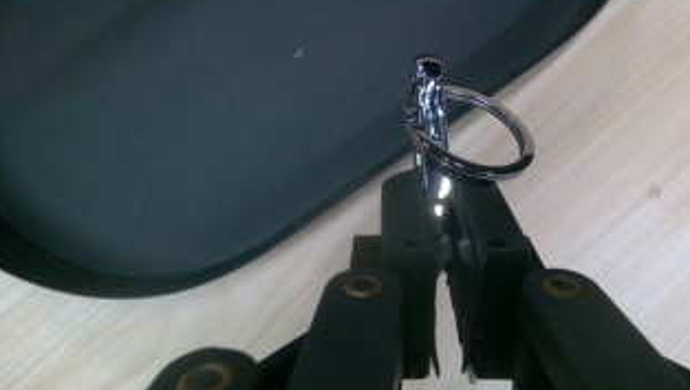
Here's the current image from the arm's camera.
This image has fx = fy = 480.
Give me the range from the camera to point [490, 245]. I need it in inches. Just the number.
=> 3.1
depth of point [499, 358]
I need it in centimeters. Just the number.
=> 8.2
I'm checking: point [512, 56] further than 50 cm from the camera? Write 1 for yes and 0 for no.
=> 0
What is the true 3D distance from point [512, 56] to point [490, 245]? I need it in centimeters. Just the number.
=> 15.1
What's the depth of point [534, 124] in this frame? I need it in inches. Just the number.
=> 8.1
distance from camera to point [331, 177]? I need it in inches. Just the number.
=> 8.1
